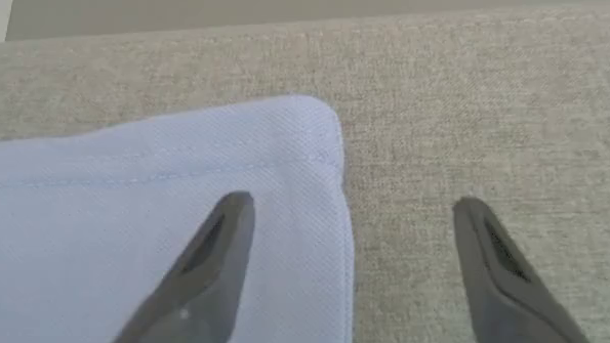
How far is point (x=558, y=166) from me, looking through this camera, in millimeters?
Estimated at 132 millimeters.
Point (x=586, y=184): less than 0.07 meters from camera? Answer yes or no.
no
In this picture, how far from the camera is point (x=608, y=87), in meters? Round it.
It's 0.14 meters away.
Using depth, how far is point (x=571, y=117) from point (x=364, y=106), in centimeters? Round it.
Roughly 6 centimeters in a straight line.
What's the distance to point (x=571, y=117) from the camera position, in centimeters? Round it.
That's 14 centimeters.
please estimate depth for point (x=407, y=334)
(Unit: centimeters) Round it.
Depth: 12 centimeters.
